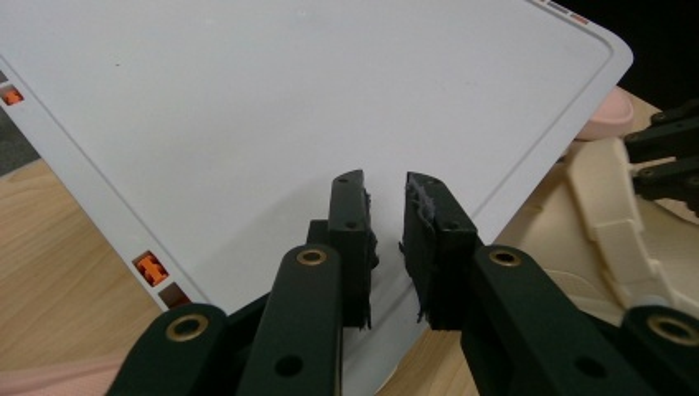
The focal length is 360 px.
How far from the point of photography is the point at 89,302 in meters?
0.244

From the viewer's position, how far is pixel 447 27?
0.177 metres

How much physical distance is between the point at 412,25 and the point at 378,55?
0.033 metres

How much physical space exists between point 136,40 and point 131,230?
8.8 cm

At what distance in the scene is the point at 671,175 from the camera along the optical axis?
0.200 meters

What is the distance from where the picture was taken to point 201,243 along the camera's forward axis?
0.100 metres

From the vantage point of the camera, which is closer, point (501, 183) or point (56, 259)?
point (501, 183)

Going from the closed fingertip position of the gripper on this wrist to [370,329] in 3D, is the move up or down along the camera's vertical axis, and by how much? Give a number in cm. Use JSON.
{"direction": "down", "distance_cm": 3.2}

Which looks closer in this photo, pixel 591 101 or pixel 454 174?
pixel 454 174

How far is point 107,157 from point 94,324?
0.185m

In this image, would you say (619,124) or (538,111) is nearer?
(538,111)

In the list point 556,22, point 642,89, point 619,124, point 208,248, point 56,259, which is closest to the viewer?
point 208,248

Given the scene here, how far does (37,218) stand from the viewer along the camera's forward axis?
0.272m

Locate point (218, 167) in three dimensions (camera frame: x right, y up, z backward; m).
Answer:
(-0.042, 0.010, -0.115)

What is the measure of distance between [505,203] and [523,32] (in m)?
0.115

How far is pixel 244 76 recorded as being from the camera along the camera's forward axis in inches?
5.50

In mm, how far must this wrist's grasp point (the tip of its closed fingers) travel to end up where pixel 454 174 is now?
32

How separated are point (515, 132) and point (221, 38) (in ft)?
0.415

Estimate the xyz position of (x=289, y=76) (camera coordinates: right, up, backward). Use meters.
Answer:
(-0.024, 0.049, -0.143)

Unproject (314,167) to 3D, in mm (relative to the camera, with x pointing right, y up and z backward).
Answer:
(-12, 10, -118)

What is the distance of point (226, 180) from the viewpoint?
113 millimetres

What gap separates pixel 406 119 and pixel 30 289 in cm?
27.9

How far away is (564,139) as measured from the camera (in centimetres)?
14.1

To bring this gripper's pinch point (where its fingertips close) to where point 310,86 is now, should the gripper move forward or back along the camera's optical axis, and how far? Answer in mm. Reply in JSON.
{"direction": "forward", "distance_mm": 30}

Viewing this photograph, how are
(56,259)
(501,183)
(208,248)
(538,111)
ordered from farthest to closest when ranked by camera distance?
(56,259) > (538,111) > (501,183) > (208,248)

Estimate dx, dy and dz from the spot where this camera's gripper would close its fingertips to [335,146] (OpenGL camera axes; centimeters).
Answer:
(-1.5, 2.0, -1.5)

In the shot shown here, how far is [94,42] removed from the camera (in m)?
0.138
